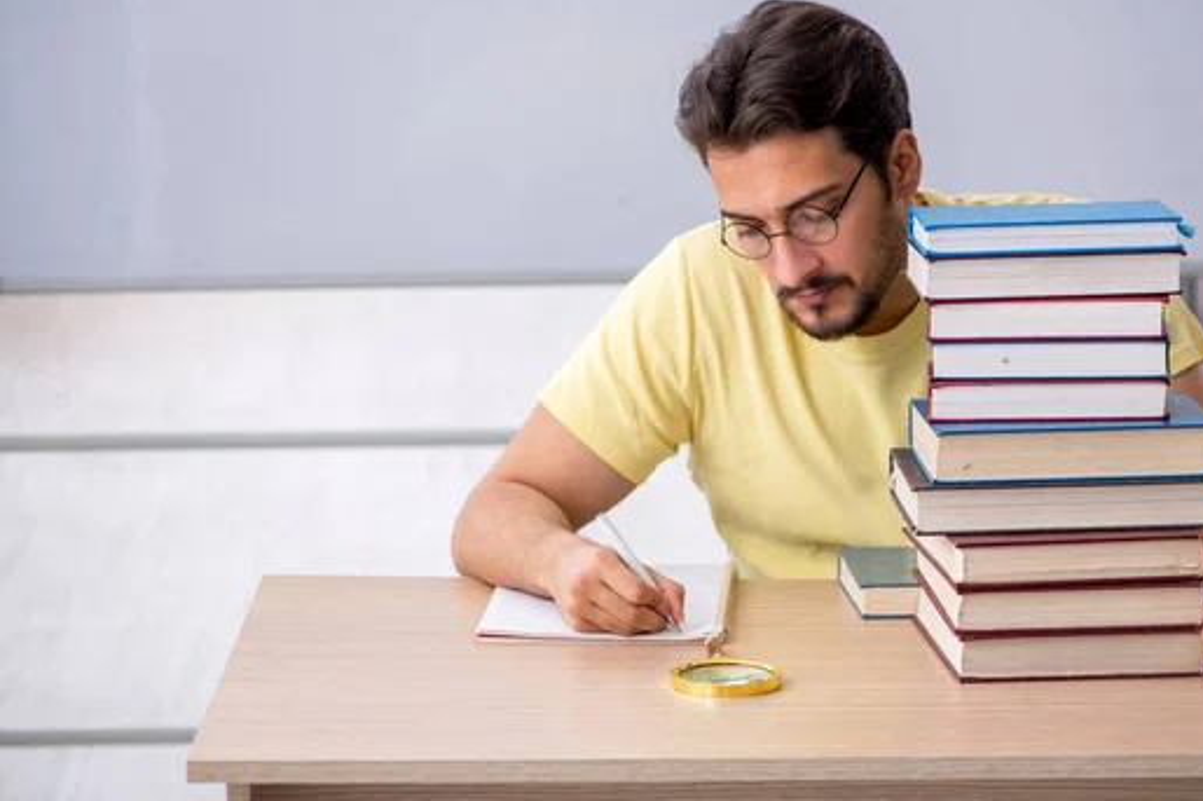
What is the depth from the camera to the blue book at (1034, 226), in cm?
259.1
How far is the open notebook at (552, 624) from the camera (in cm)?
279.8
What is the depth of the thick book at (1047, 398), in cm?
261.2
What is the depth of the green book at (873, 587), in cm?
279.7
